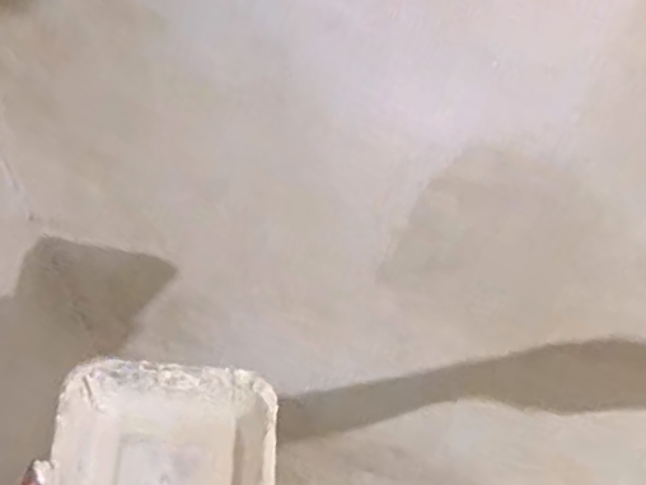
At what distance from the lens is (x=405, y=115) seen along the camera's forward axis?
441mm

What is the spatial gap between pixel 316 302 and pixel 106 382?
245mm

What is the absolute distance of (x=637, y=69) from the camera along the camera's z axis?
37.8cm

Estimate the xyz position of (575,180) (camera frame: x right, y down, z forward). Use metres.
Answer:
(0.139, -0.033, 0.435)

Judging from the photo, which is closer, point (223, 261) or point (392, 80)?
point (392, 80)

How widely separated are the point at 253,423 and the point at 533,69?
234mm

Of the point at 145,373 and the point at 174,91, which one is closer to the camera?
the point at 145,373

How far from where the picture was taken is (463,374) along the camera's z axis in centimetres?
65.8

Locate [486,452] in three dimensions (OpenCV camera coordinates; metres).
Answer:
(0.178, 0.230, 0.816)

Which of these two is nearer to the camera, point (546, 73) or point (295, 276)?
point (546, 73)

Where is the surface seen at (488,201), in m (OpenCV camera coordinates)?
(0.098, -0.023, 0.462)

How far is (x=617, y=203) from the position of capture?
437 millimetres

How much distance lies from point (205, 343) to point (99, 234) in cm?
15.1

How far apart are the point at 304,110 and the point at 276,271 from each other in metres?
0.17

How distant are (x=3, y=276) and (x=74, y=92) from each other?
0.594 feet

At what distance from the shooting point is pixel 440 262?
519mm

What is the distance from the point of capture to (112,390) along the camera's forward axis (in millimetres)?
410

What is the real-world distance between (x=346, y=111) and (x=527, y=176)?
110 mm

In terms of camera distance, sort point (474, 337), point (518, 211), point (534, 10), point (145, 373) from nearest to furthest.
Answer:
point (534, 10) < point (145, 373) < point (518, 211) < point (474, 337)

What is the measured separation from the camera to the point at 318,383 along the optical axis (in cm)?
72.0

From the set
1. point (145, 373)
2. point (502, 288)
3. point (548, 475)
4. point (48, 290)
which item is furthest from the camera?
point (548, 475)

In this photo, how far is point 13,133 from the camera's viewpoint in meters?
0.55

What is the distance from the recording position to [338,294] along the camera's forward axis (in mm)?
600
